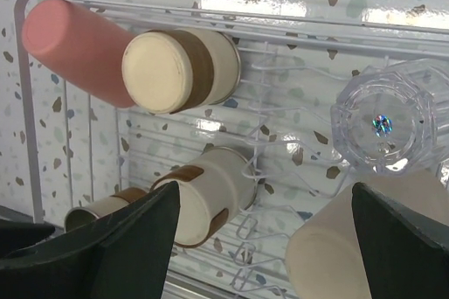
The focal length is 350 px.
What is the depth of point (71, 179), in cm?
50.3
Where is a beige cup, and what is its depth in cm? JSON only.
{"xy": [79, 216], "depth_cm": 37.9}
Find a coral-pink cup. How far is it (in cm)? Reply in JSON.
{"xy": [81, 45], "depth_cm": 28.7}
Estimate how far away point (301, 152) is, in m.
0.363
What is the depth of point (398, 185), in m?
0.247
